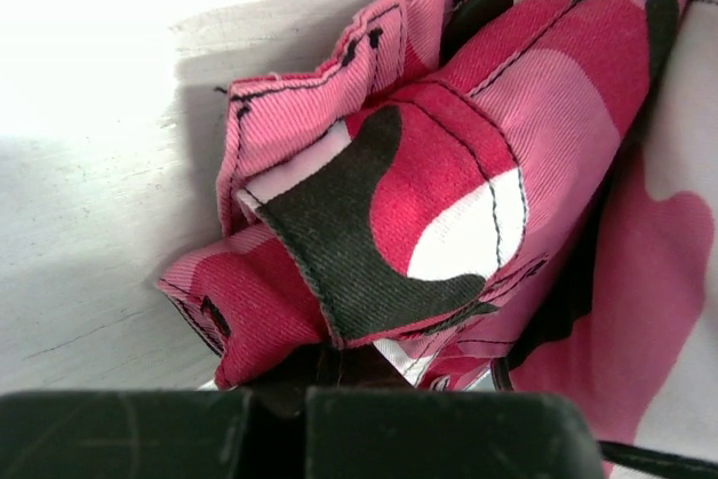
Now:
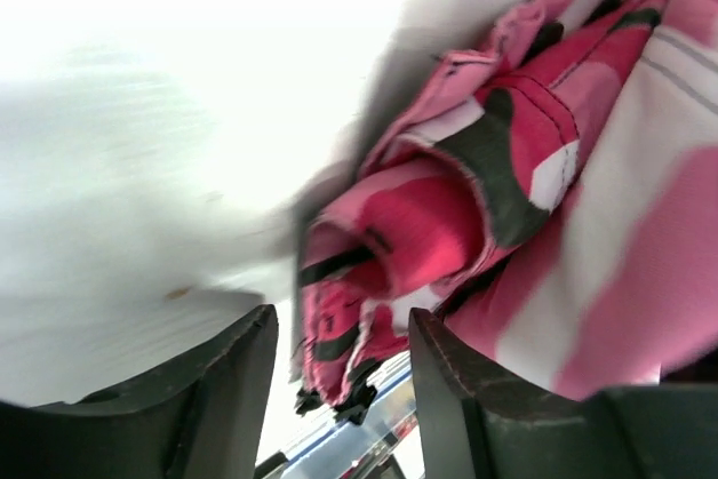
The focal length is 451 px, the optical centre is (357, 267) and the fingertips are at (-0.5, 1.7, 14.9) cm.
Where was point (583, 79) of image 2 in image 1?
[525, 76]
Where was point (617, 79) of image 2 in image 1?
[582, 71]
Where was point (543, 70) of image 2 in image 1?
[467, 66]
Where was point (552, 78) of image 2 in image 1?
[480, 78]
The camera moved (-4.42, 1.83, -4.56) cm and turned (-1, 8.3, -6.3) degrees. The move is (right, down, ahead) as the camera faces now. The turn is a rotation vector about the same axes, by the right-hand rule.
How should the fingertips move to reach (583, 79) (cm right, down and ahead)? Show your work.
In image 1: (525, 76)
Lens distortion: small
Without the rotation = (525, 76) rotated by (1, -8.3, 6.3) degrees = (474, 91)
Shift in x = 474 - 583 = -109 px
Pixels from centre = 474 - 357 = 117 px
Depth = (focal length * move right - pixels from centre * move ahead) / shift = (451 * (-4.42) - 117 * (-4.56)) / (-109) = (-1993.42 - (-533.52)) / (-109) = -1459.9 / (-109) = 13.4 cm
Right of the camera = (x - centre x) * depth / focal length = (583 - 357) * 13.4 / 451 = 6.7 cm
Down from the camera = (y - centre y) * depth / focal length = (79 - 267) * 13.4 / 451 = -5.6 cm
Offset = (right, down, depth) - fingertips = (6.7, -5.6, 13.4) - (-0.5, 1.7, 14.9) = (7.2, -7.3, -1.5) cm
Would the fingertips close on that exact spot? no
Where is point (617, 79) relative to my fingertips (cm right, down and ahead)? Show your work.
In image 1: (582, 71)
Lens distortion: small
Without the rotation = (582, 71) rotated by (1, -8.3, 6.3) degrees = (526, 95)
Shift in x = 526 - 617 = -91 px
Pixels from centre = 526 - 357 = 169 px
Depth = (focal length * move right - pixels from centre * move ahead) / shift = (451 * (-4.42) - 169 * (-4.56)) / (-91) = (-1993.42 - (-770.64)) / (-91) = -1222.78 / (-91) = 13.4 cm
Right of the camera: about 7.9 cm
Down from the camera: about -5.7 cm
Offset = (right, down, depth) - fingertips = (7.9, -5.7, 13.4) - (-0.5, 1.7, 14.9) = (8.4, -7.4, -1.5) cm
Would the fingertips close on that exact spot? no
